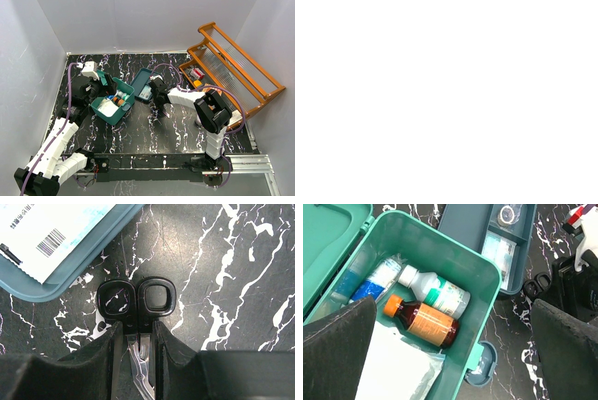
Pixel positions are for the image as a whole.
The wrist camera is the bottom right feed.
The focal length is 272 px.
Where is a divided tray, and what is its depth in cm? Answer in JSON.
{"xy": [476, 206], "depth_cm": 48.8}
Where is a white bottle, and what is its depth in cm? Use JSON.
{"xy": [438, 297], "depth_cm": 36.7}
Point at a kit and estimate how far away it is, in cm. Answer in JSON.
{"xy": [425, 232], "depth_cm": 31.7}
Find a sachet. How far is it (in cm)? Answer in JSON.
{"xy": [497, 251], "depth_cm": 46.5}
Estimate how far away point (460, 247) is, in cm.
31.5
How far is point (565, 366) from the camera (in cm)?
10.2
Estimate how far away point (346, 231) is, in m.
0.298
